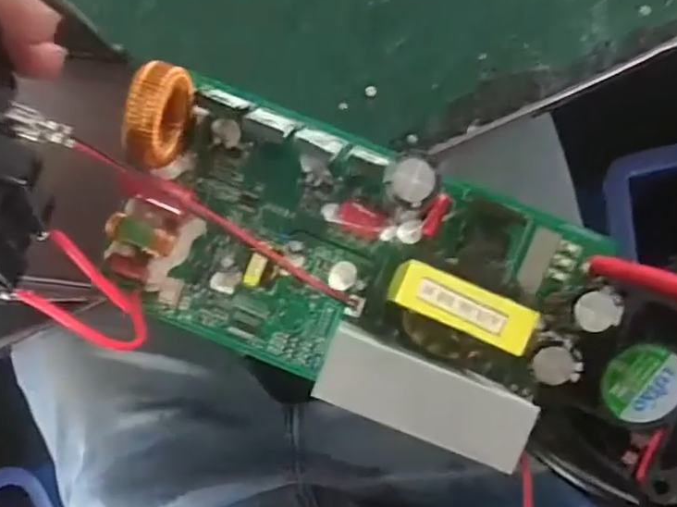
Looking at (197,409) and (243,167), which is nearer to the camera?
(243,167)

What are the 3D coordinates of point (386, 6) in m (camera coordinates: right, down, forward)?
(0.018, -0.092, 0.246)

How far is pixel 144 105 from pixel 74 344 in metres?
0.340

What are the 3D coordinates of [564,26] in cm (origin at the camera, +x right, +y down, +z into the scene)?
(8.5, -8.3, 24.3)

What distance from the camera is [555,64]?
243mm

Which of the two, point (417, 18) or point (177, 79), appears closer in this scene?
point (177, 79)

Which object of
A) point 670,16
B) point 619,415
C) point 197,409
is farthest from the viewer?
point 197,409

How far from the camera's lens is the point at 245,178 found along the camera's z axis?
0.243m

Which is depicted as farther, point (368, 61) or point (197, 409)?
point (197, 409)

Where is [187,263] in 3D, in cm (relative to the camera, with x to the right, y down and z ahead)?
(-6.1, 0.6, 24.2)

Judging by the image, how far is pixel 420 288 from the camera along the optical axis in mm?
189

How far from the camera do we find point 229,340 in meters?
0.240

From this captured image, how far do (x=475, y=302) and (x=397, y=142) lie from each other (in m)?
0.083

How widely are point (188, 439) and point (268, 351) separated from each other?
23.4cm

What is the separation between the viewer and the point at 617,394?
0.692ft

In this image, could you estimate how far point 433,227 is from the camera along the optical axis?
0.231 m

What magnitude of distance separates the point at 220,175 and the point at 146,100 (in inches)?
1.71

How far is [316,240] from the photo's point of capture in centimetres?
24.2

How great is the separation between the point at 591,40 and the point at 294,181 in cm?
12.4

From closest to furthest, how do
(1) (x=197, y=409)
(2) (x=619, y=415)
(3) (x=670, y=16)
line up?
(2) (x=619, y=415) → (3) (x=670, y=16) → (1) (x=197, y=409)

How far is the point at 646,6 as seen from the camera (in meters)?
0.240

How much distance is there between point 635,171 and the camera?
1.817 ft

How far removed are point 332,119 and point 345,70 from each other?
0.063 feet
